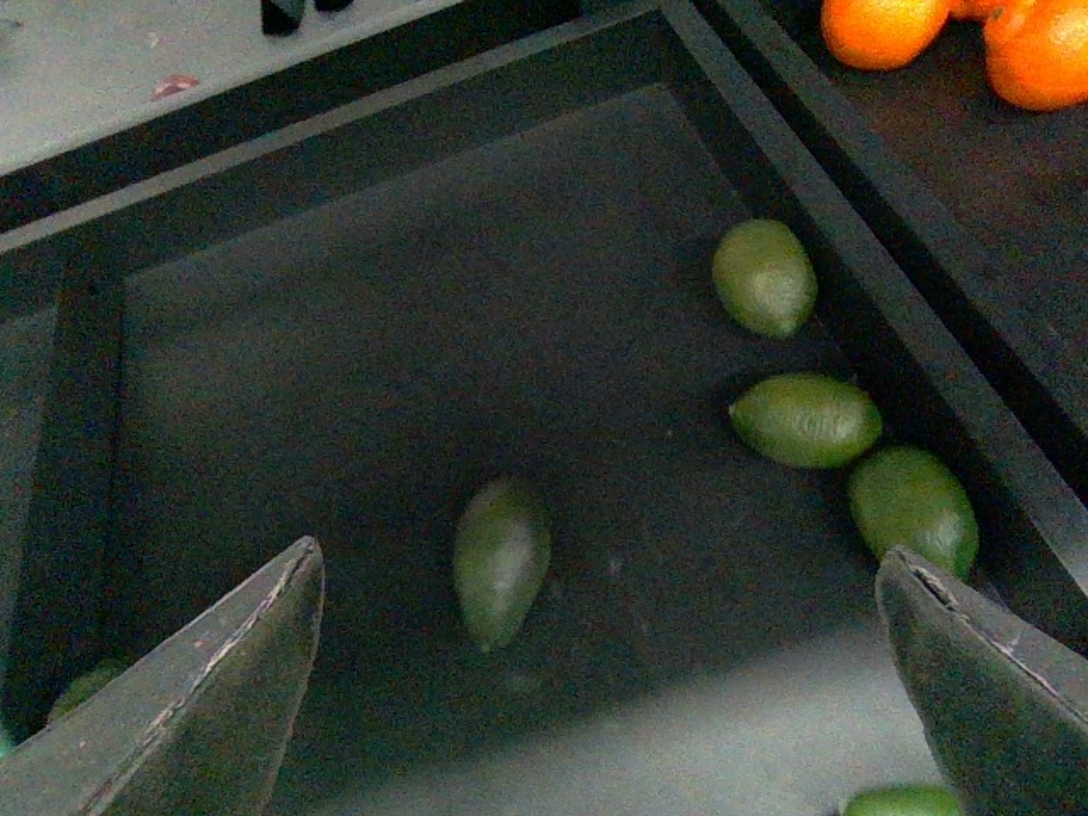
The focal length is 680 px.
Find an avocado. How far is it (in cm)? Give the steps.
Position in the image: (764, 277)
Endpoints: (723, 305), (807, 253)
Size in the image = sqrt((807 - 723)^2 + (305 - 253)^2) = 99 px
Real size: about 6.2 cm
Depth = focal length * real size / size in the image = 680 * 6.2 / 99 = 42.6 cm
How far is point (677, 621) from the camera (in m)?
0.389
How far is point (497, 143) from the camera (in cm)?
65.2
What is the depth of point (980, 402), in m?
0.333
